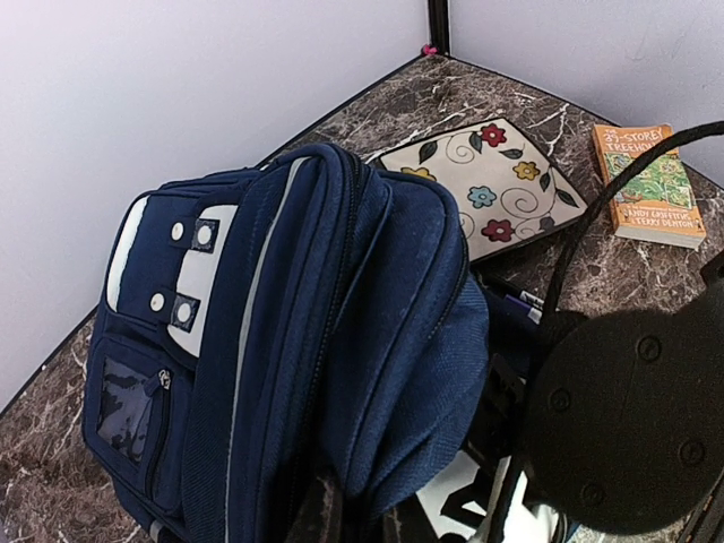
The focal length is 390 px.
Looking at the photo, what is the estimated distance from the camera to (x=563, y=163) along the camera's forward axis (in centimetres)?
47.0

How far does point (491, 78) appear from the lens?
606 millimetres

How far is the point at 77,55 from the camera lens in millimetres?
313

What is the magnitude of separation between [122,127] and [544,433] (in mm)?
518

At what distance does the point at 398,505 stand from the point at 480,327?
0.050 m

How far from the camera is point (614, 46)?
459 millimetres

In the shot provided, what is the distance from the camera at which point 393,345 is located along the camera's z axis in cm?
8.5

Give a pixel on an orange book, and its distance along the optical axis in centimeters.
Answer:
(647,186), 39.8 centimeters

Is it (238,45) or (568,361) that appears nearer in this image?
(568,361)

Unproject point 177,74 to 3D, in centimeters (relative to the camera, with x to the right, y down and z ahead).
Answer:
(-22.5, -25.5, 41.9)

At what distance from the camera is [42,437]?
1.270 feet

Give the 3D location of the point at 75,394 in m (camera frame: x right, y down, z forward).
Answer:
(-0.376, 0.165, 0.417)

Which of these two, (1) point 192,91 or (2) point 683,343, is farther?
(1) point 192,91

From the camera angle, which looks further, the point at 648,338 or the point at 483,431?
the point at 483,431

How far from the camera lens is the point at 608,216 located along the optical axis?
41.2cm

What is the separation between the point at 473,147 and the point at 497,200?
0.101 m

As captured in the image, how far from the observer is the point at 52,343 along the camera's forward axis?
466mm

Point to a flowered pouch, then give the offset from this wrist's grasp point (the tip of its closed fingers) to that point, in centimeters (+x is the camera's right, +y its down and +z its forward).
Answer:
(488, 186), offset (16.8, -16.3, 36.7)

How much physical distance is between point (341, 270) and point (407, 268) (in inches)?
0.73
